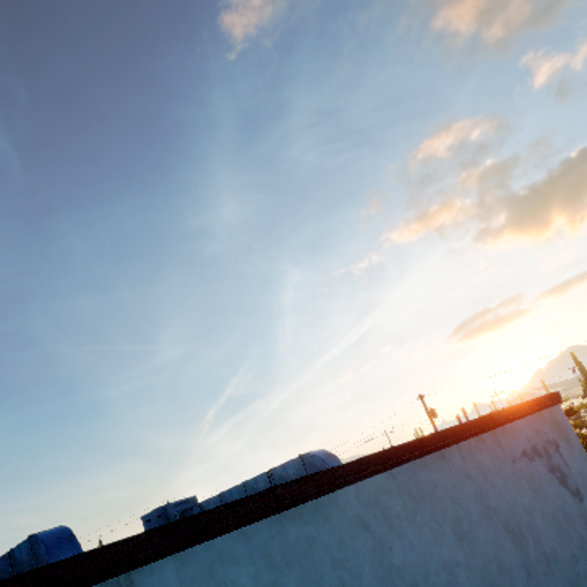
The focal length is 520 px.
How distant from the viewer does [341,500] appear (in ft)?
19.1

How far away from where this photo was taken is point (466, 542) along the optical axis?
22.4 feet

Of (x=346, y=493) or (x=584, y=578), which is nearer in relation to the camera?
(x=346, y=493)

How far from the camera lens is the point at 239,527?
4761 millimetres

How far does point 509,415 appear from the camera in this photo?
30.1 feet

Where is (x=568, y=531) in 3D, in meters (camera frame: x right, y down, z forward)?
(4.54, 4.09, 8.60)

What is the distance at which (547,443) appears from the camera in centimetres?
972

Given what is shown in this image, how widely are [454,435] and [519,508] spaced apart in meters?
1.66

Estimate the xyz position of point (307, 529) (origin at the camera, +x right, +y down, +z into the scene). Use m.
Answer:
(0.13, 2.59, 5.32)

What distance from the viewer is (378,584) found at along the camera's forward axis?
5.52 metres

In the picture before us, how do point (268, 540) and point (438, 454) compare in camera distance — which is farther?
point (438, 454)

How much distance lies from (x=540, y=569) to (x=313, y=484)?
14.5ft

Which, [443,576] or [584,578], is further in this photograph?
[584,578]

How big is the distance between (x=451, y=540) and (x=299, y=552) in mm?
2614

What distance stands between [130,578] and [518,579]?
5731mm

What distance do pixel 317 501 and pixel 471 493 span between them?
3.02 metres

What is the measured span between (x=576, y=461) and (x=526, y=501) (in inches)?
99.1

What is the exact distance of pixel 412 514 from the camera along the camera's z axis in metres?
6.45

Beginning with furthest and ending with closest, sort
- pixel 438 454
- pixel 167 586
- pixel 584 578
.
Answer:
pixel 584 578 > pixel 438 454 > pixel 167 586

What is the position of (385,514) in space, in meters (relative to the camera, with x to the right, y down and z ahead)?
(1.10, 2.78, 6.15)

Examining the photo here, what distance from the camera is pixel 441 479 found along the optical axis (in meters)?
7.21

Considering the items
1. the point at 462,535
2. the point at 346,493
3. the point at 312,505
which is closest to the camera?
the point at 312,505

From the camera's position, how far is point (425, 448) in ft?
23.6
